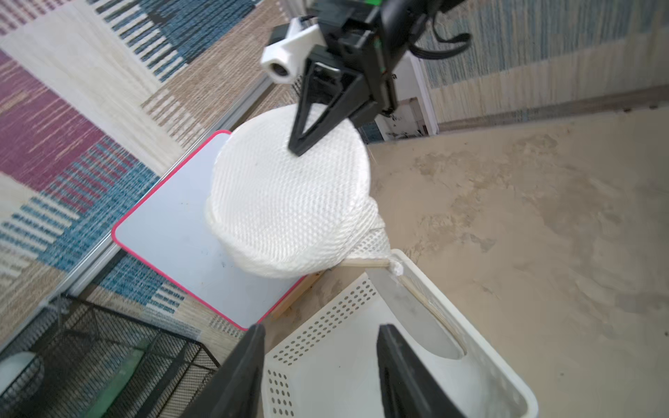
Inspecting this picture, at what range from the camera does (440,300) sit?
0.348 m

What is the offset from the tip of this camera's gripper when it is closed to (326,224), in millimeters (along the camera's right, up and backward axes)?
(2, 35, -80)

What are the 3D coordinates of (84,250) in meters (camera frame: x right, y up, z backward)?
(-0.406, -0.076, -0.398)

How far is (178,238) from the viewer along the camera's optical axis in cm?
42.6

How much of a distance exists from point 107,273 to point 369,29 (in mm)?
550

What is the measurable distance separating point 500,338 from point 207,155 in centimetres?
54.4

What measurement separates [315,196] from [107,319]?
0.489 metres

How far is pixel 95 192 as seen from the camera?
0.407 m

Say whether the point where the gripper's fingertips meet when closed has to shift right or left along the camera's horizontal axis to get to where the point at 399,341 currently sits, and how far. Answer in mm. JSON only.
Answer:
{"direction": "right", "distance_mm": 26}

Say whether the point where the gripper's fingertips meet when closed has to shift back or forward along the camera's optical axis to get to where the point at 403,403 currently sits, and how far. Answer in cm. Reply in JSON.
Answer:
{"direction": "back", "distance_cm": 2.6}

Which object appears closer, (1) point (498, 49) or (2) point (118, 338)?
(2) point (118, 338)

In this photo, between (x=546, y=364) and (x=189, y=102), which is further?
(x=189, y=102)

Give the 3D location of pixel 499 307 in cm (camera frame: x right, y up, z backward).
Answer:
(28.0, -15.5, -37.2)

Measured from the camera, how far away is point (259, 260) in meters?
0.191

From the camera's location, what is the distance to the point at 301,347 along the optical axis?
44.8 centimetres

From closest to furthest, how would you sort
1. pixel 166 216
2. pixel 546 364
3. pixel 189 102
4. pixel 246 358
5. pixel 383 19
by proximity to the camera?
pixel 246 358, pixel 383 19, pixel 546 364, pixel 166 216, pixel 189 102

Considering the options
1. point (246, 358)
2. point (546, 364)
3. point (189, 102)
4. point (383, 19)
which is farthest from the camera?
point (189, 102)

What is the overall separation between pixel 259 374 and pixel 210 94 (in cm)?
59.3

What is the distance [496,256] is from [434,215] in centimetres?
14.5

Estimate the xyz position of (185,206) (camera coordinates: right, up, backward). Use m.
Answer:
(-0.246, -0.005, -0.420)

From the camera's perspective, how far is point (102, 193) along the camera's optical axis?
0.414 meters

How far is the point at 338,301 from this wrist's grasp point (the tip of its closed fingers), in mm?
363

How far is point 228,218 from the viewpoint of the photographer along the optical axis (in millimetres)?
214

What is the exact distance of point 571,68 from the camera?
480mm

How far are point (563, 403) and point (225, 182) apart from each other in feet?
1.505

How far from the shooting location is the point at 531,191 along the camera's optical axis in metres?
0.455

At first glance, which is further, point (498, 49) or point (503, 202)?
point (498, 49)
